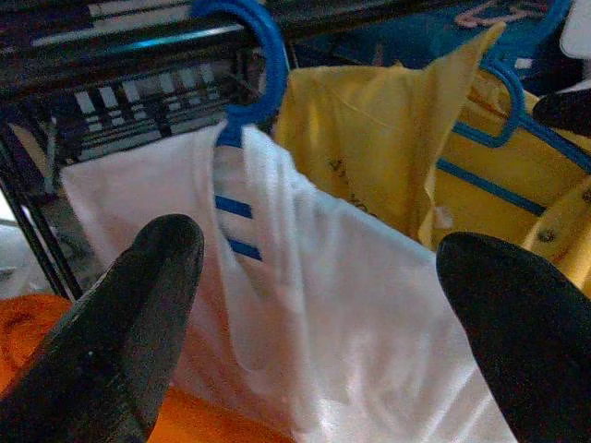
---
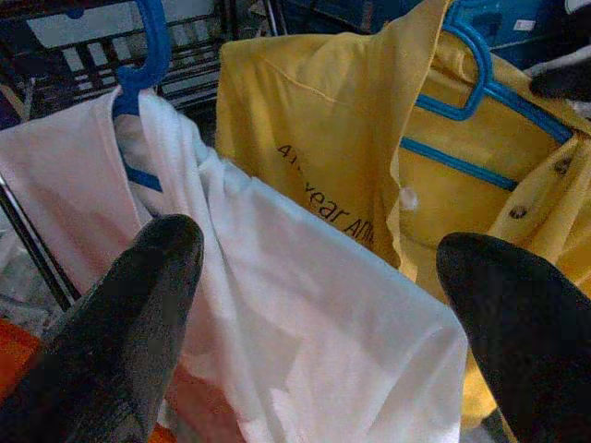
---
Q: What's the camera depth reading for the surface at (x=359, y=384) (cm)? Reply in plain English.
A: The distance from the camera to the surface at (x=359, y=384) is 24.1 centimetres.
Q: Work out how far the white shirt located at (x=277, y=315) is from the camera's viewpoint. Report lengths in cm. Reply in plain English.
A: The picture puts the white shirt located at (x=277, y=315) at a depth of 24.7 centimetres.
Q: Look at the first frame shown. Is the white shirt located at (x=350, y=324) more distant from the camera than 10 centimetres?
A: Yes
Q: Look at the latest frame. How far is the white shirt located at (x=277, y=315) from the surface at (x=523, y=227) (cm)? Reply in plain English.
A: As the crow flies, the white shirt located at (x=277, y=315) to the surface at (x=523, y=227) is 21.2 centimetres.
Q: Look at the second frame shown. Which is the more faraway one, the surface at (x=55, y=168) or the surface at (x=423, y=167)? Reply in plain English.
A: Between the surface at (x=55, y=168) and the surface at (x=423, y=167), the more distant from the lens is the surface at (x=423, y=167).
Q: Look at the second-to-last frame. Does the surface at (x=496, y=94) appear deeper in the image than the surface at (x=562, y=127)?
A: Yes
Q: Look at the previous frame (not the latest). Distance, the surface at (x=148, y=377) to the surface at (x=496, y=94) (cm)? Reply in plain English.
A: The direct distance between the surface at (x=148, y=377) and the surface at (x=496, y=94) works out to 32.2 centimetres.
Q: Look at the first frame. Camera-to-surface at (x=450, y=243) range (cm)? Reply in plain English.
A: The scene depth at the surface at (x=450, y=243) is 10.1 centimetres.
